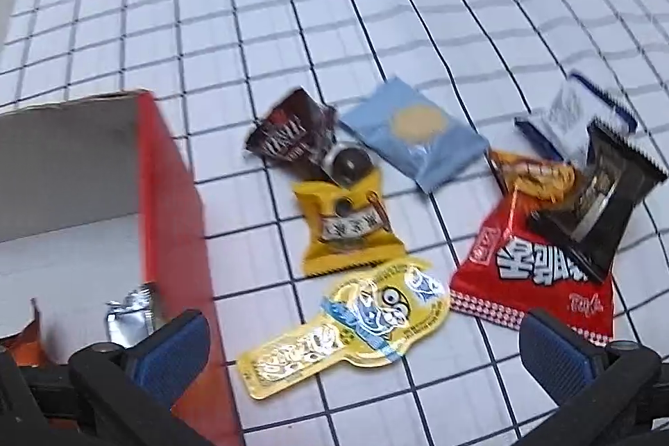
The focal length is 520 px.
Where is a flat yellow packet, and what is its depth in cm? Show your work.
Pixel: (346, 337)
Edges: (263, 400), (432, 273)
Span in pixels = √((432 − 263)² + (400 − 273)²) = 211 px
Physical span ≈ 11.4 cm
Distance = focal length × physical span / span in pixels = 520 × 11.4 / 211 = 28.1 cm
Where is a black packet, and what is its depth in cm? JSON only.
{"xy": [596, 194], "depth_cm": 25.7}
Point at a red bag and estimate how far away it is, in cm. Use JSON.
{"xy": [531, 276], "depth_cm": 27.0}
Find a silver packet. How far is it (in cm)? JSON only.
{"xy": [132, 316], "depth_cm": 24.9}
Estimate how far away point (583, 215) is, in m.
0.257
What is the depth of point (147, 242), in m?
0.181
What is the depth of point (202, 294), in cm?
24.9
